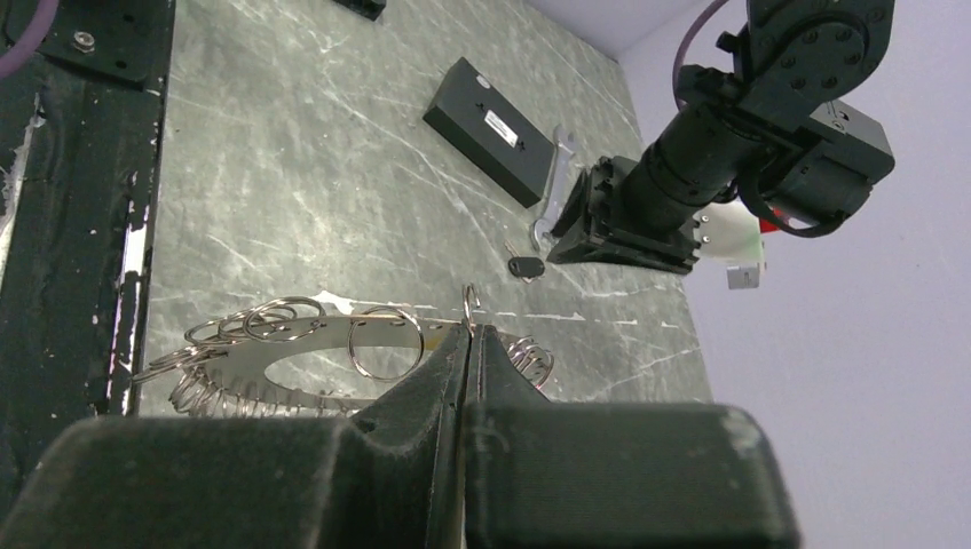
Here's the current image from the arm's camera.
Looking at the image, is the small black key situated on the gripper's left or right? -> Right.
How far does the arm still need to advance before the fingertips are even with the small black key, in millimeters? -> 272 millimeters.
